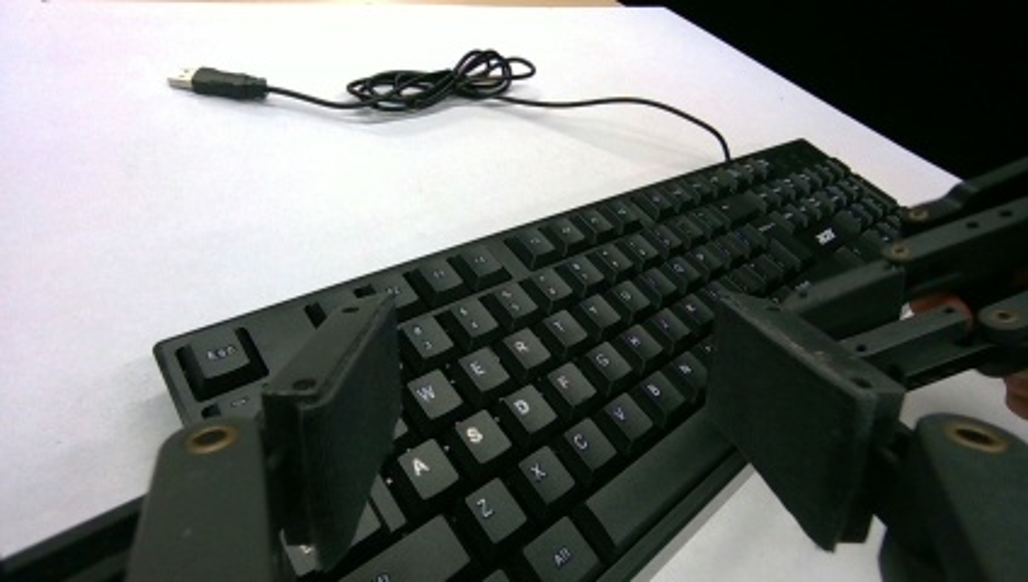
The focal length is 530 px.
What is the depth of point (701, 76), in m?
0.49
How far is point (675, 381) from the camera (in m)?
0.19
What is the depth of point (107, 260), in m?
0.19
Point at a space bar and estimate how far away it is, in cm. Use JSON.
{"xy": [658, 478], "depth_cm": 16.4}
